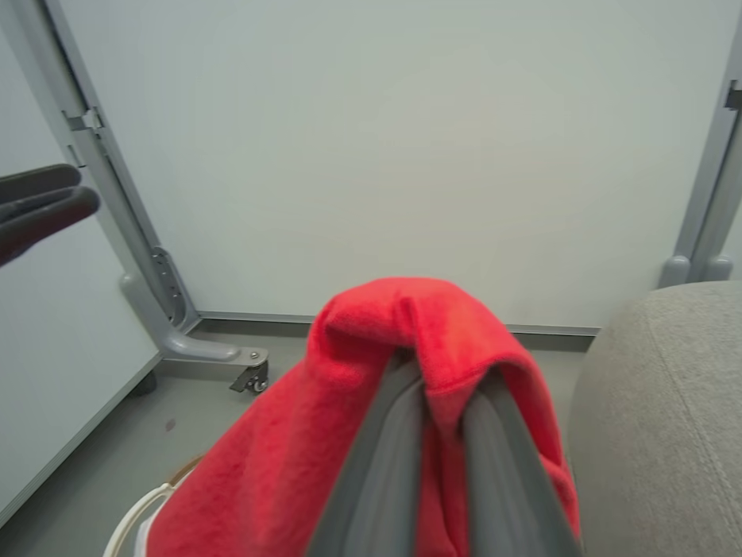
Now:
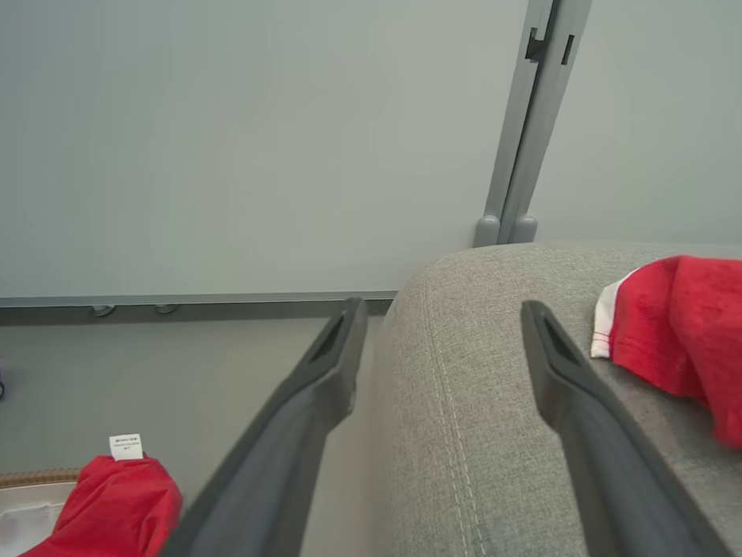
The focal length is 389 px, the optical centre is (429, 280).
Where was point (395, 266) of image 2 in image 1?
[576, 304]
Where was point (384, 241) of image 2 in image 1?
[569, 279]
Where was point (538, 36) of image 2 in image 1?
[737, 87]
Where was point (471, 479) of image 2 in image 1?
[726, 473]
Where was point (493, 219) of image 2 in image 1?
[683, 260]
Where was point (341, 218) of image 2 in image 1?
[531, 258]
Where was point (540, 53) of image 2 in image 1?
[740, 101]
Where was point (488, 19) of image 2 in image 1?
[686, 77]
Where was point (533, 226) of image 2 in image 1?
[728, 266]
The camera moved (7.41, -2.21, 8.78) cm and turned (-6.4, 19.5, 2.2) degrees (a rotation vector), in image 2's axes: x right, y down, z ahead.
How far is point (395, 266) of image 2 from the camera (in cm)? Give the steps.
Same point in image 1: (576, 304)
Lens distortion: small
With the camera's turn undone = (576, 304) rotated by (6.4, -19.5, -2.2) degrees = (437, 257)
Disparity in x = 437 - 395 = 42 px
Pixels from centre = 437 - 429 = 8 px
Depth = (focal length * move right - pixels from centre * move ahead) / disparity = (389 * 7.41 - 8 * 8.78) / 42 = (2882.49 - 70.24) / 42 = 2812.25 / 42 = 67.0 cm
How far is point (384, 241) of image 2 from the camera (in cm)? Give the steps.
Same point in image 1: (569, 279)
Lens distortion: small
With the camera's turn undone = (569, 279) rotated by (6.4, -19.5, -2.2) degrees = (430, 234)
Disparity in x = 430 - 384 = 46 px
Pixels from centre = 430 - 429 = 1 px
Depth = (focal length * move right - pixels from centre * move ahead) / disparity = (389 * 7.41 - 1 * 8.78) / 46 = (2882.49 - 8.78) / 46 = 2873.71 / 46 = 62.5 cm
